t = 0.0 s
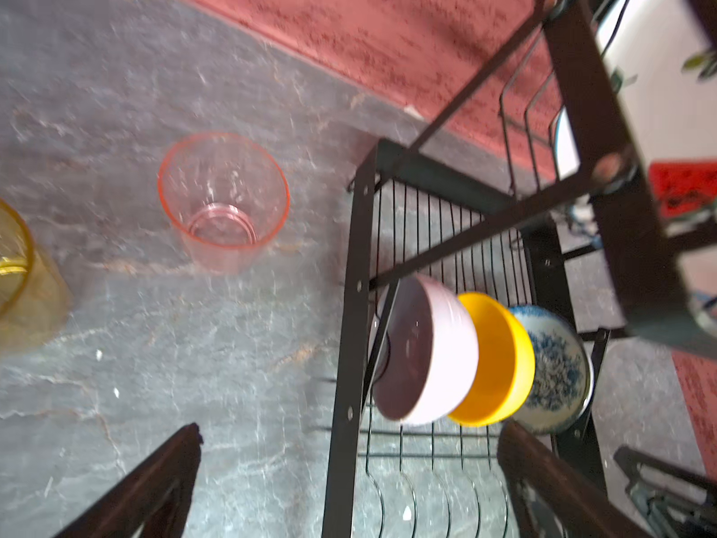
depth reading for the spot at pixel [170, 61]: 31.0 centimeters
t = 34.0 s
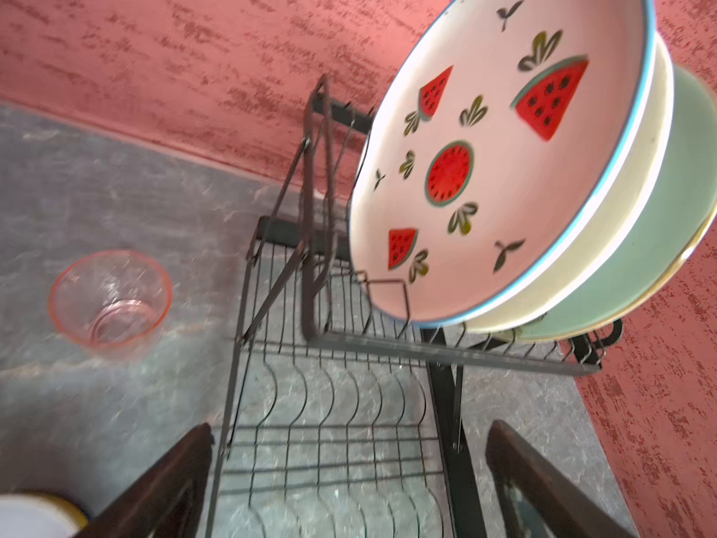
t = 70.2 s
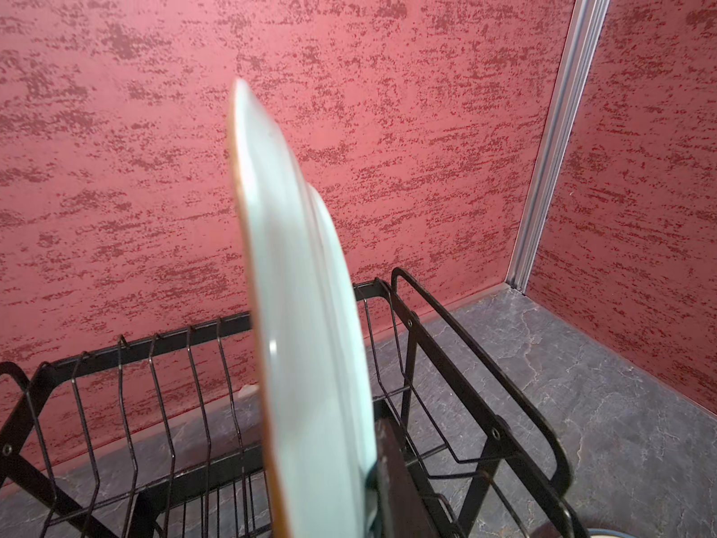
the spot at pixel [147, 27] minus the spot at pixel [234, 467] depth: -7.4 centimeters
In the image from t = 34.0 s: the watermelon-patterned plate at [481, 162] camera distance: 17.1 centimeters
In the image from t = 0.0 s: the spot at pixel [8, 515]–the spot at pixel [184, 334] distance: 13.1 centimeters
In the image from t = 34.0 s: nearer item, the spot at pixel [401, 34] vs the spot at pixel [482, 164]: The spot at pixel [482, 164]
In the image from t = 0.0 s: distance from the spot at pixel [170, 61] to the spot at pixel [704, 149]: 42.4 centimeters
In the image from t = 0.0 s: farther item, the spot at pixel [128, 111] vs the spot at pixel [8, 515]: The spot at pixel [128, 111]
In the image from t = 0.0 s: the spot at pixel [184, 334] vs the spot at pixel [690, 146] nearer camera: The spot at pixel [690, 146]
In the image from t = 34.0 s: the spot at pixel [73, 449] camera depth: 26.0 centimeters
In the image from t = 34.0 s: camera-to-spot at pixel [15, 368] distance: 26.5 centimeters
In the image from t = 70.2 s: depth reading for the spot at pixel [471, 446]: 40.7 centimeters
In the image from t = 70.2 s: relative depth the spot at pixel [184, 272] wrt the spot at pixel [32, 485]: 19.7 centimeters
